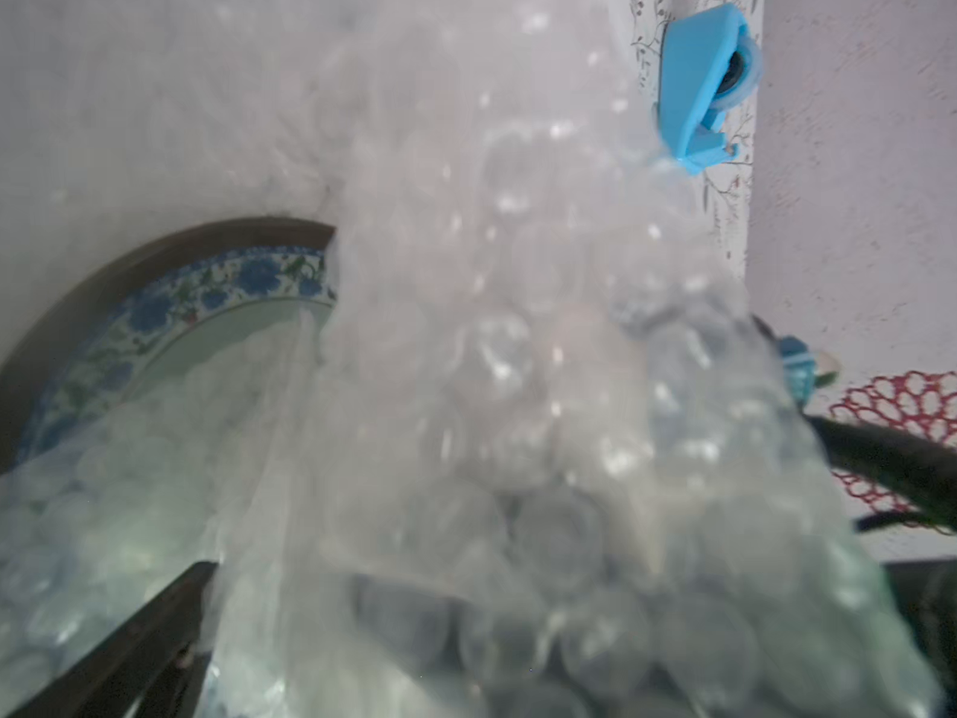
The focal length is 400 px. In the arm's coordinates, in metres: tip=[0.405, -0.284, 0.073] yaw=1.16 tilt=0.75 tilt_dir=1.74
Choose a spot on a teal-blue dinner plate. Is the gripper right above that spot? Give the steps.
Teal-blue dinner plate: at (83, 344)
Going straight down, the gripper lands at: (320, 486)
Gap right in the picture ≈ -0.063 m
Gap up in the picture ≈ 0.051 m
Picture right, in the arm's axes = (cos(yaw), sin(yaw)) = (cos(1.16), sin(1.16)) = (0.399, 0.917)
Picture up, in the arm's axes = (-sin(yaw), cos(yaw)) = (-0.917, 0.399)
Move = gap right * picture right + gap up * picture up = -0.063 * (0.399, 0.917) + 0.051 * (-0.917, 0.399) = (-0.072, -0.037) m
Goal = tip + move = (0.405, -0.284) + (-0.072, -0.037) = (0.333, -0.321) m
Length of the move = sqrt((-0.072)^2 + (-0.037)^2) = 0.081 m
Lined up (within 0.02 m)? 0.081 >= 0.02, so no
